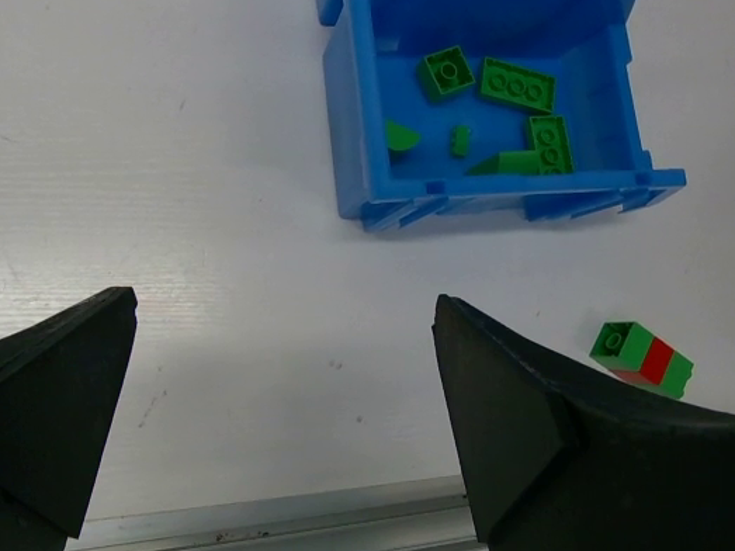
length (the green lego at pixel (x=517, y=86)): 0.062 m
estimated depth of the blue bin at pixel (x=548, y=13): 0.388 m
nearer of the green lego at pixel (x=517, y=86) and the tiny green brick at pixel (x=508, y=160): the tiny green brick
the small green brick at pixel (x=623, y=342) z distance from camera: 0.402 m
